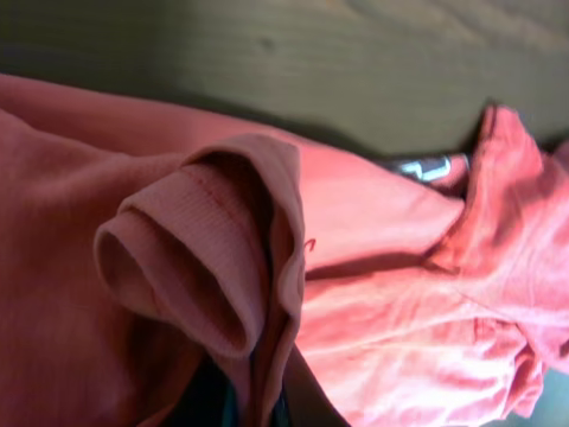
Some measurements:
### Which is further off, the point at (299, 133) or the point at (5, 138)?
point at (299, 133)

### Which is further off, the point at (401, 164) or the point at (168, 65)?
point at (401, 164)

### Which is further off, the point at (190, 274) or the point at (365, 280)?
point at (365, 280)

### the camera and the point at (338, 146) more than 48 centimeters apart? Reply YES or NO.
NO

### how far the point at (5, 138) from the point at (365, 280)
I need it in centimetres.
16.6

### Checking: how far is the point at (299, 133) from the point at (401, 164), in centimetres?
7.2

